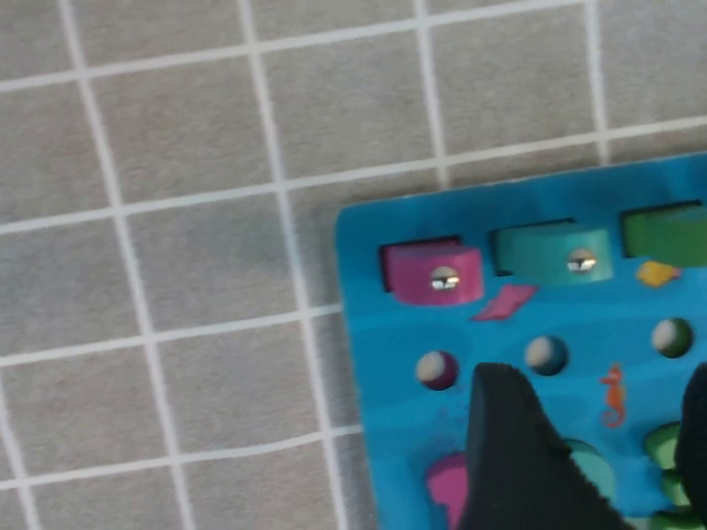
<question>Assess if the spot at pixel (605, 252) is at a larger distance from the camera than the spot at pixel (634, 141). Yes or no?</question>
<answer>no</answer>
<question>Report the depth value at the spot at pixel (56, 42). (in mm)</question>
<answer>186</answer>
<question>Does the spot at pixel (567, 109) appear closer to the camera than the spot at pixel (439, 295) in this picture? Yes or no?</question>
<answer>no</answer>
